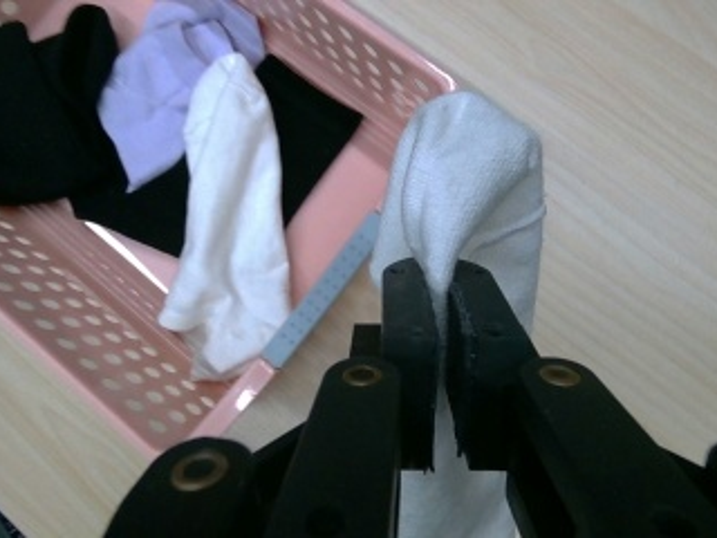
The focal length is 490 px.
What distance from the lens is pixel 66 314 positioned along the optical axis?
0.257 meters

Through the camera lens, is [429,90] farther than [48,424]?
No

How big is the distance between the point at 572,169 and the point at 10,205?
340 millimetres

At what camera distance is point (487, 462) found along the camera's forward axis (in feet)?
0.261

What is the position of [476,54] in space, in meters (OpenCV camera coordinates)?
(0.071, -0.128, 0.287)

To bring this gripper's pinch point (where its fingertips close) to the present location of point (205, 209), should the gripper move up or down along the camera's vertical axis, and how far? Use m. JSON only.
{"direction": "up", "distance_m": 0.040}

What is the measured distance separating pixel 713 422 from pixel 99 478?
35.9 cm

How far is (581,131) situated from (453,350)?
0.774 ft

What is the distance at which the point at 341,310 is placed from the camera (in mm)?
288

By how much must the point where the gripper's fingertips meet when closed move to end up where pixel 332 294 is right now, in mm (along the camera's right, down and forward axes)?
(-26, 2, 94)

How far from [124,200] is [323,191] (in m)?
0.114

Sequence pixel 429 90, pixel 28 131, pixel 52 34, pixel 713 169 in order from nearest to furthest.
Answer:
pixel 429 90
pixel 713 169
pixel 28 131
pixel 52 34

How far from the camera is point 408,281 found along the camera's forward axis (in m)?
0.102

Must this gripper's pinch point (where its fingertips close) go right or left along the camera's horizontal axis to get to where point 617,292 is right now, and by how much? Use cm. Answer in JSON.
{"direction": "right", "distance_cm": 13.0}

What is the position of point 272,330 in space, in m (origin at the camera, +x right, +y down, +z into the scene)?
(-0.047, 0.034, 0.273)

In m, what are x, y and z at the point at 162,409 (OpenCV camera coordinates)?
(-0.094, 0.068, 0.239)

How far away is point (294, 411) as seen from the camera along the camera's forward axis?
0.289 meters

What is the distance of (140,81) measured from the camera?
298 millimetres

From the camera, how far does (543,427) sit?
61 mm

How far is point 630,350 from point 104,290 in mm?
311

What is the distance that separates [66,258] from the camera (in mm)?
307

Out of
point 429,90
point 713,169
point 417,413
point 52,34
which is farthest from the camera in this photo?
point 52,34

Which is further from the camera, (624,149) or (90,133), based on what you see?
(90,133)

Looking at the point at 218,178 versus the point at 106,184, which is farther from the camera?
the point at 106,184

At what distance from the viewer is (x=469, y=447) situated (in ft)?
0.262

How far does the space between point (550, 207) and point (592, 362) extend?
9.1 centimetres

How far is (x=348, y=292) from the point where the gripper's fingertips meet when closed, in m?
0.179
